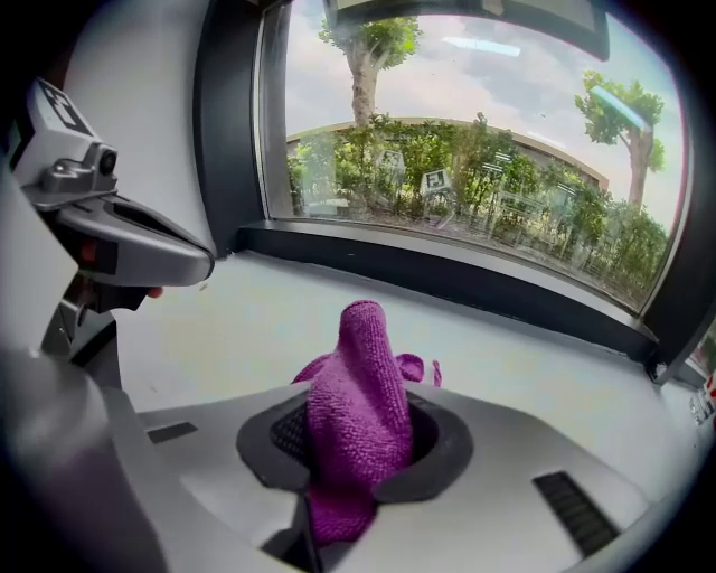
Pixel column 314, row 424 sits 6.2 centimeters from the camera.
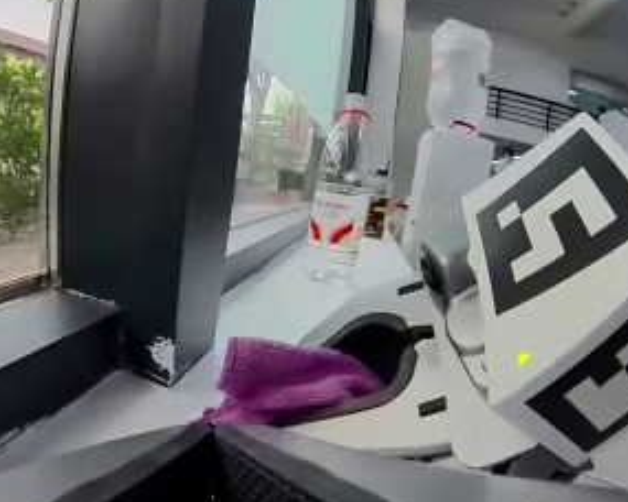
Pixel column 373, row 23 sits 247.8 centimeters from the camera.
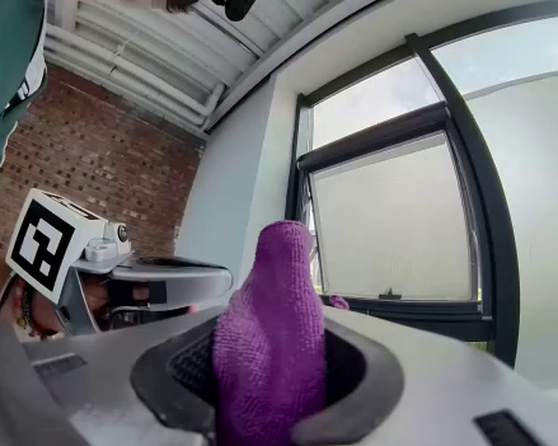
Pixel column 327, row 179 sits 107.3 centimeters from the camera.
